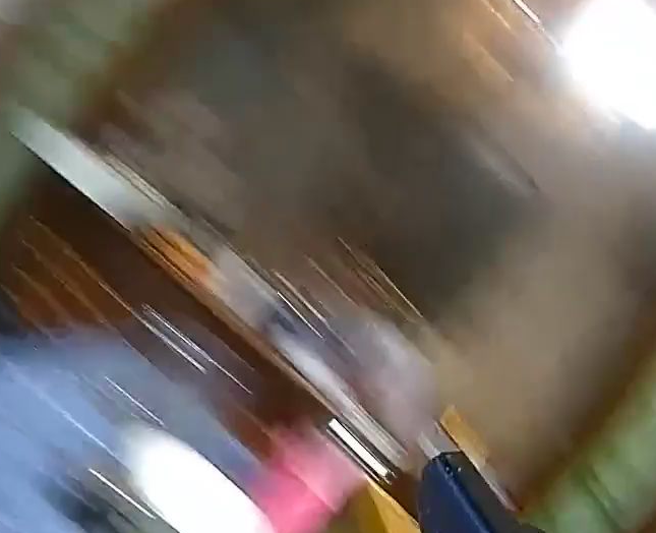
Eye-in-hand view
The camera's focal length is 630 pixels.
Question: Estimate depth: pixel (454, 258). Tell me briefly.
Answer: The depth is 1.49 metres.

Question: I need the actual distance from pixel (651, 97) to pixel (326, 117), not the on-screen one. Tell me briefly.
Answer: The distance is about 0.89 metres.

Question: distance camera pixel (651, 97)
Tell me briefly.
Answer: I'd estimate 1.48 metres.

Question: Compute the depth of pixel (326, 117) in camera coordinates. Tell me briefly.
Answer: 1.47 metres or so.

